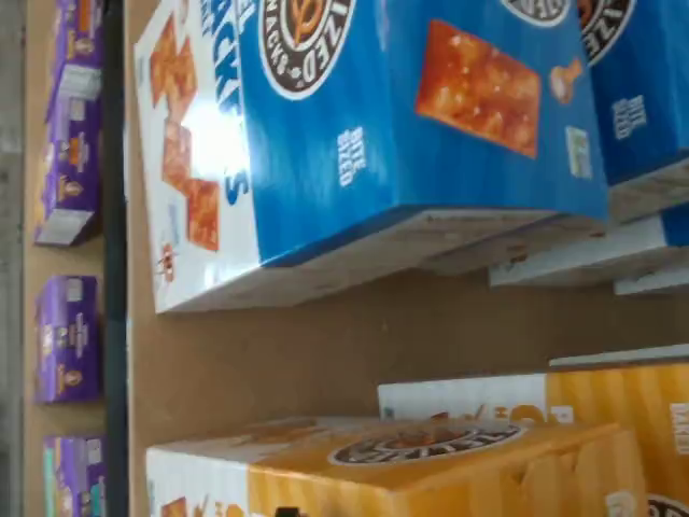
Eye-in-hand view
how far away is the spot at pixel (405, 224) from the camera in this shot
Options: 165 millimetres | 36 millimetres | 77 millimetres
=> 165 millimetres
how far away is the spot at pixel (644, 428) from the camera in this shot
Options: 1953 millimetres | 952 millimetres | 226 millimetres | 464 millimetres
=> 226 millimetres
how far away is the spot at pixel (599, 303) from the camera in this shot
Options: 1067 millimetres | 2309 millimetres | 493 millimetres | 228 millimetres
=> 493 millimetres
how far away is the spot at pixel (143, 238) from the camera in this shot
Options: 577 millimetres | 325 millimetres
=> 325 millimetres
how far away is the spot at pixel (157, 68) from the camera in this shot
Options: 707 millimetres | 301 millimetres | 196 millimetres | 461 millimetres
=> 301 millimetres
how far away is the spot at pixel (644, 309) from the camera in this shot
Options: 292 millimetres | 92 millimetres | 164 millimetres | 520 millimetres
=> 520 millimetres
